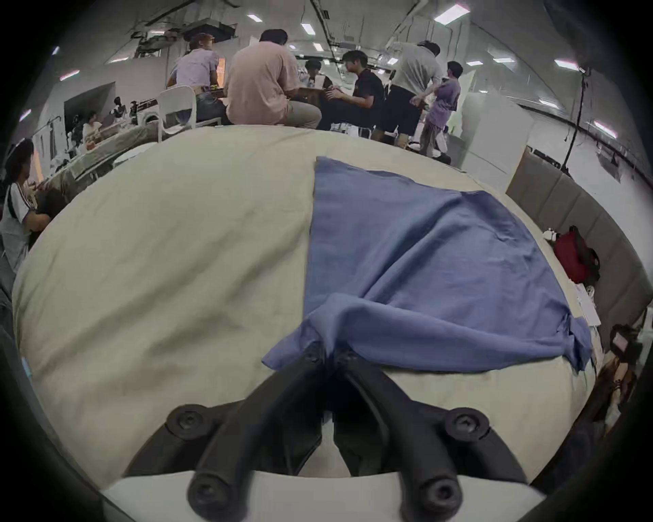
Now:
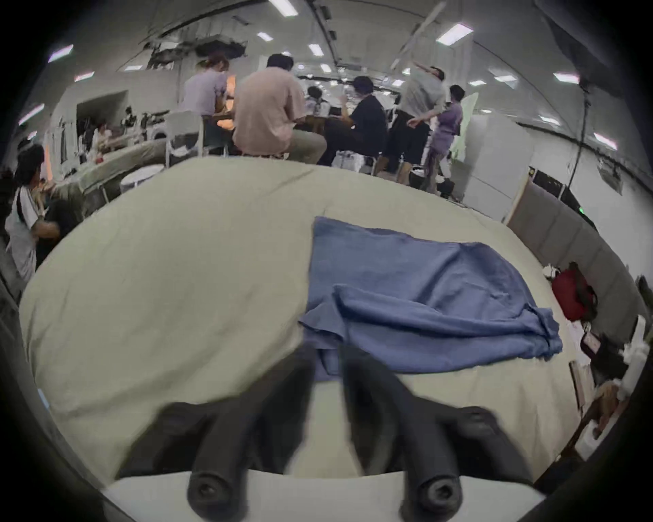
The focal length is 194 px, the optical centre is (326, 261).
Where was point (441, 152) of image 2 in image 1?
[438, 126]
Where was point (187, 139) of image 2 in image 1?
[180, 117]
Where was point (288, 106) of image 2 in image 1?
[282, 78]
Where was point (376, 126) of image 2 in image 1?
[371, 97]
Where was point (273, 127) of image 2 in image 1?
[267, 99]
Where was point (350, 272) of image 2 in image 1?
[354, 198]
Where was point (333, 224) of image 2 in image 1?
[335, 164]
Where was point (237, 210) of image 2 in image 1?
[236, 158]
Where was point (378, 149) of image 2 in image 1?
[373, 121]
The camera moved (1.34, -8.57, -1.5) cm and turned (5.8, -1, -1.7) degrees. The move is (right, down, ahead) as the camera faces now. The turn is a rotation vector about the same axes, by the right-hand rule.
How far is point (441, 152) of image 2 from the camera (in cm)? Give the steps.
In image 1: (438, 126)
Lens distortion: too large to triangulate
Estimated depth: about 185.5 cm
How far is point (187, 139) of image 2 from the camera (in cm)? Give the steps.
In image 1: (180, 117)
Lens distortion: too large to triangulate
Estimated depth: about 103.9 cm
